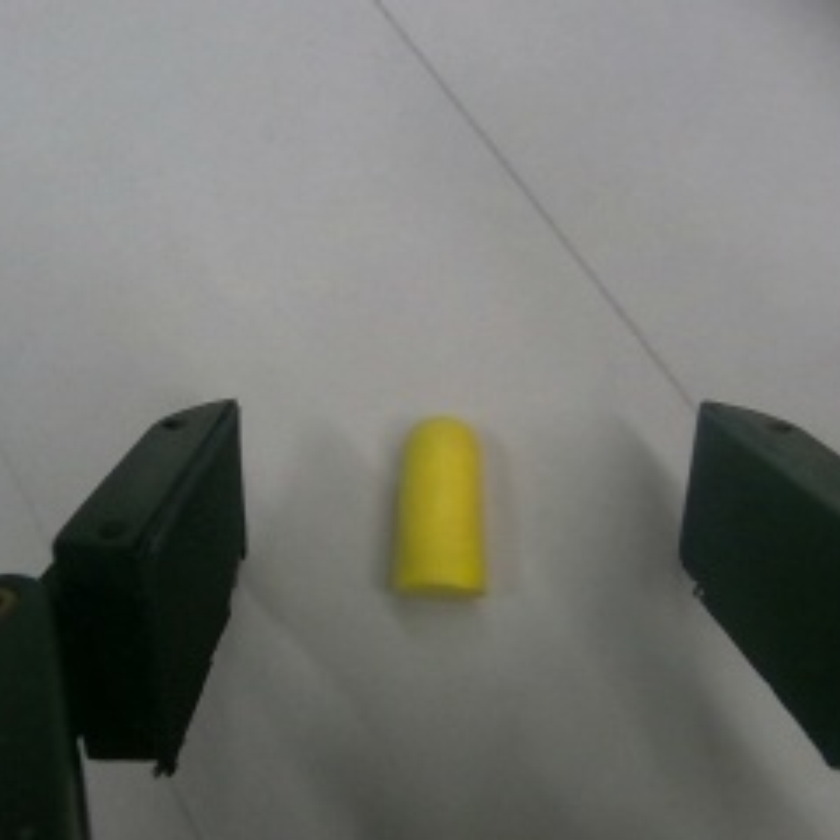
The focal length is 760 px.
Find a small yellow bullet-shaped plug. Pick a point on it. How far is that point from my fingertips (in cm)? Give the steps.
Where the fingertips would meet: pixel (457, 463), depth ~ 11.2 cm
Small yellow bullet-shaped plug: pixel (446, 509), depth ~ 10.1 cm
Ahead = object depth - fingertip depth = 10.1 - 11.2 = -1.1 cm
Right of the fingertips ~ -0.2 cm
Down from the fingertips ~ 0.5 cm
Straight-line distance = sqrt(ahead**2 + right**2 + down**2) = sqrt((-1.1)**2 + (-0.2)**2 + 0.5**2) = 1.2 cm
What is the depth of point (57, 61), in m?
0.133
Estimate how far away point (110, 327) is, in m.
0.120
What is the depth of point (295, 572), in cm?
11.0
